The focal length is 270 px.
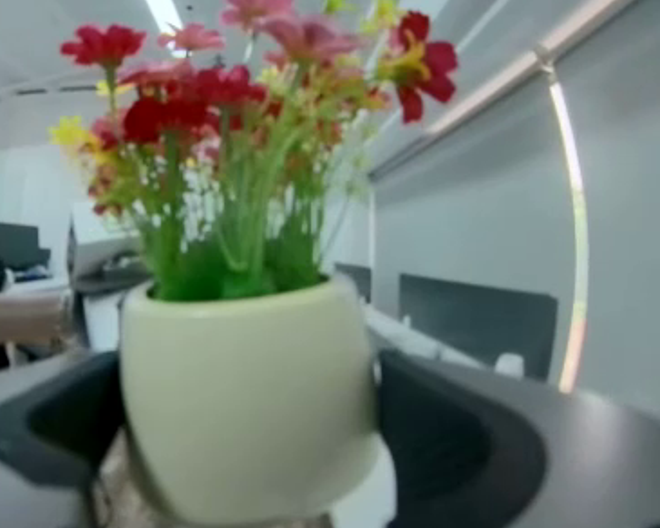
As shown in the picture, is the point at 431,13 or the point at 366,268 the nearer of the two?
the point at 431,13

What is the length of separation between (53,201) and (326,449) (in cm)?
428.1

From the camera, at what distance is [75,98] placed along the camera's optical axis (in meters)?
2.282

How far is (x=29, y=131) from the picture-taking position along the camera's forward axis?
6.734 ft

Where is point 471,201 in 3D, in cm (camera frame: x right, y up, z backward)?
(67.5, 27.3, -129.0)

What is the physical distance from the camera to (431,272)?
162.4 cm

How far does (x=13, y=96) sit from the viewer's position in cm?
184.0

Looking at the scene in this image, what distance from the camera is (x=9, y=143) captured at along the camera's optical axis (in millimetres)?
1928

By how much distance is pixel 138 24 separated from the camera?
1593 mm

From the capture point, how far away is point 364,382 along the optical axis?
0.077 meters

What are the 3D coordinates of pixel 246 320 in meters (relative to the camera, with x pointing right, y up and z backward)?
(-0.016, -0.012, -0.054)

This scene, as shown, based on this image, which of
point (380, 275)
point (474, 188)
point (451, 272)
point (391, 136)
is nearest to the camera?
point (474, 188)

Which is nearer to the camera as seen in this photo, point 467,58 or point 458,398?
point 458,398

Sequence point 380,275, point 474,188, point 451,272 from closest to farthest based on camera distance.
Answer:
point 474,188
point 451,272
point 380,275

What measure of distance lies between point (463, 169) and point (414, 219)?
513 mm

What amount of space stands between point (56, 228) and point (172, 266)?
13.531 feet

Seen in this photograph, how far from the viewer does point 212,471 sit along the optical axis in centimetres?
5.5

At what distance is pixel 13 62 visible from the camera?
124.5 centimetres

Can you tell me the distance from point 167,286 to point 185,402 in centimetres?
3.6

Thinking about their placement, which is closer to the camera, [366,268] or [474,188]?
[474,188]

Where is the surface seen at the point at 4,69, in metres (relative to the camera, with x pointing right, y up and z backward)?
(-3.878, 2.434, -1.255)

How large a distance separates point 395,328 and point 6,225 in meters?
2.636

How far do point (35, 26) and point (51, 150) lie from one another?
5.914 ft
